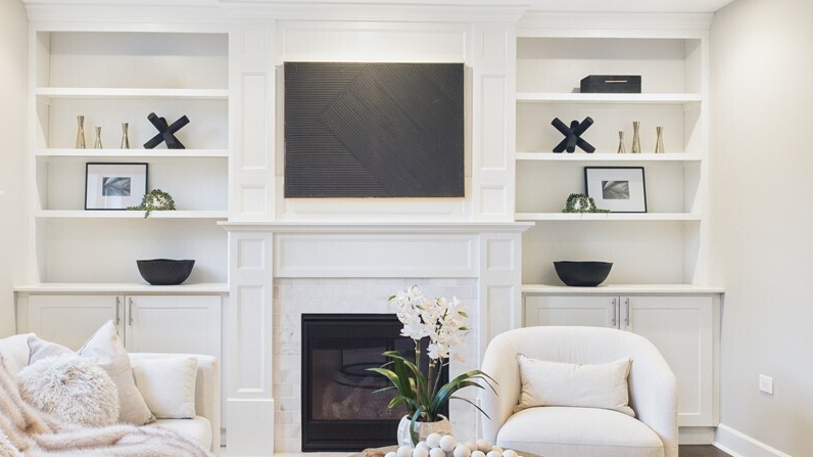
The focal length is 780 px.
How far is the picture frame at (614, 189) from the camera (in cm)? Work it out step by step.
Opposite edges: (584, 189), (645, 189)
Actual span ≈ 38.4 cm
Span in pixels = 645 − 584 = 61 px
Distance = focal length × actual span ÷ span in pixels = 780 × 38.4 ÷ 61 = 491.0 cm
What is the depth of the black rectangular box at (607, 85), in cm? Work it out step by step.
Opposite edges: (580, 84), (641, 84)
Actual span ≈ 37.2 cm
Span in pixels = 641 − 580 = 61 px
Distance = focal length × actual span ÷ span in pixels = 780 × 37.2 ÷ 61 = 475.7 cm
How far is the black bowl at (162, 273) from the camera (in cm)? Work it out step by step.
Opposite edges: (136, 266), (194, 266)
Actual span ≈ 33.4 cm
Span in pixels = 194 − 136 = 58 px
Distance = focal length × actual span ÷ span in pixels = 780 × 33.4 ÷ 58 = 449.2 cm
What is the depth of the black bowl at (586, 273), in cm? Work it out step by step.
Opposite edges: (553, 266), (612, 267)
Actual span ≈ 34.7 cm
Span in pixels = √((612 − 553)² + (267 − 266)²) = 59 px
Distance = focal length × actual span ÷ span in pixels = 780 × 34.7 ÷ 59 = 458.7 cm
